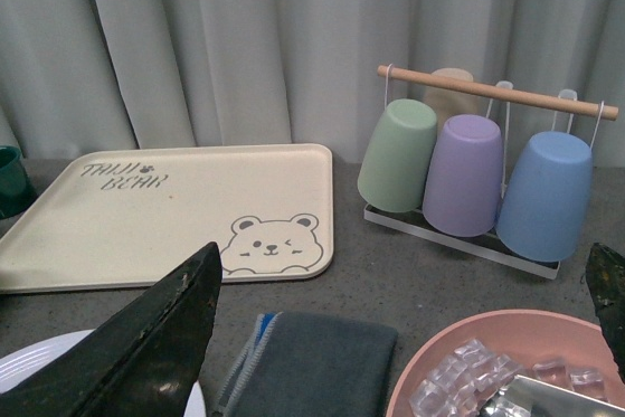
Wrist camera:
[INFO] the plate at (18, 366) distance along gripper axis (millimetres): 150
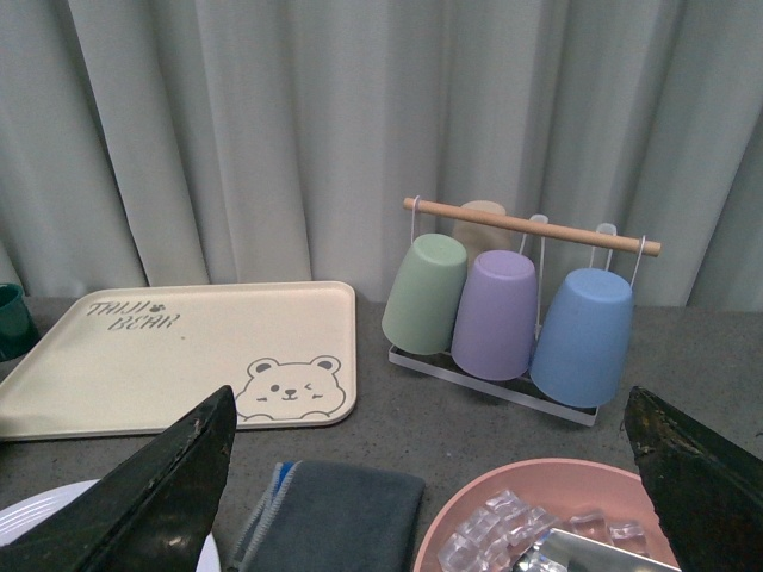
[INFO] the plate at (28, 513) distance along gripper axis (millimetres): 154
